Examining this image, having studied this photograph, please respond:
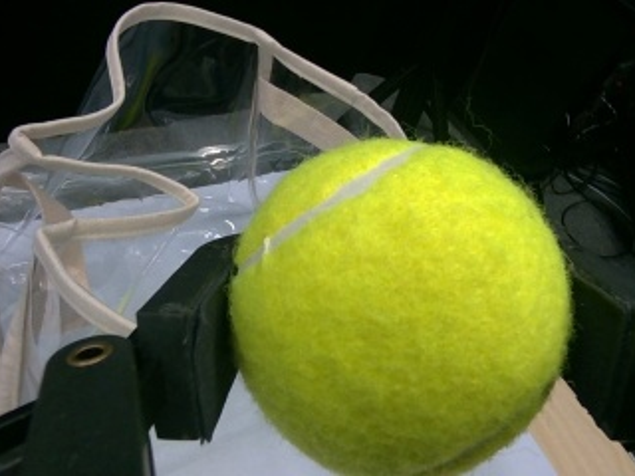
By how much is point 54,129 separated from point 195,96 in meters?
0.127

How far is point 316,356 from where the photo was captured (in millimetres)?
69

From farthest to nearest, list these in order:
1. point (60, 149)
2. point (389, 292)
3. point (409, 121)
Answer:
point (409, 121), point (60, 149), point (389, 292)

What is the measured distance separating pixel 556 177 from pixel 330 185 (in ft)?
5.991

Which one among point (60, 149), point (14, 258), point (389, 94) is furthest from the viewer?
point (389, 94)

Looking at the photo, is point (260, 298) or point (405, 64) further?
point (405, 64)

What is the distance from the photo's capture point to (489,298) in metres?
0.065

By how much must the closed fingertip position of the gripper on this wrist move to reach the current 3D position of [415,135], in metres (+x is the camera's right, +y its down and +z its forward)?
(0.355, -0.392, 1.493)

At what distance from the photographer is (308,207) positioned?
7.4 cm

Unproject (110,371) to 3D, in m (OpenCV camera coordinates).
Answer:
(-0.029, 0.019, 0.063)

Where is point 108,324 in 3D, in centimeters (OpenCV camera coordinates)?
(-7.2, 3.0, 15.5)

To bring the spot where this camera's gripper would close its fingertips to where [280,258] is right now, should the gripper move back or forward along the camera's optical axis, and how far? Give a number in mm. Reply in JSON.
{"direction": "back", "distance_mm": 38}

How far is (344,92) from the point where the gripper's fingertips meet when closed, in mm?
192

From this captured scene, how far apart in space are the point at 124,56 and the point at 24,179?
0.343ft

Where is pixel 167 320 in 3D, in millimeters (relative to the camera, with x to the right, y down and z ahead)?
(-23, 13, 69)

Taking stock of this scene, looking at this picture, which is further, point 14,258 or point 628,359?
point 14,258

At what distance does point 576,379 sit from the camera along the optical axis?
0.080m

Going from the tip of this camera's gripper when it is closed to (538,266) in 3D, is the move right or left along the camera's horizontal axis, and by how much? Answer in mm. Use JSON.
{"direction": "right", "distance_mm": 19}

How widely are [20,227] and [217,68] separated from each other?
22.8cm

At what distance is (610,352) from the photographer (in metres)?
0.069

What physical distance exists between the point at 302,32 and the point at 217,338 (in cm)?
128.2

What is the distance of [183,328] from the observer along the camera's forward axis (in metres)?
0.069

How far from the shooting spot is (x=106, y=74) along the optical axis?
28.4cm

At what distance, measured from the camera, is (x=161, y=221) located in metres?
0.236

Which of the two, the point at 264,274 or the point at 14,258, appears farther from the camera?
the point at 14,258

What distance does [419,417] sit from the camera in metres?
0.066

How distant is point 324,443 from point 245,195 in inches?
16.28
